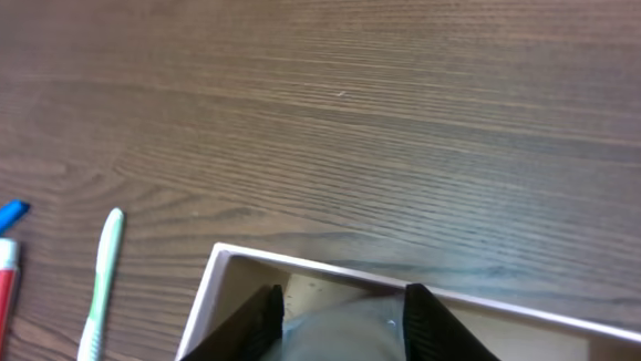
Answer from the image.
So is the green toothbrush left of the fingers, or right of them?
left
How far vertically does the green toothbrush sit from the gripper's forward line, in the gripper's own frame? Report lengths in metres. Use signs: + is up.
-0.137
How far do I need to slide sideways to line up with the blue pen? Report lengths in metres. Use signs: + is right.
-0.276
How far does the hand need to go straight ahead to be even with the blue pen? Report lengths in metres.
0.183
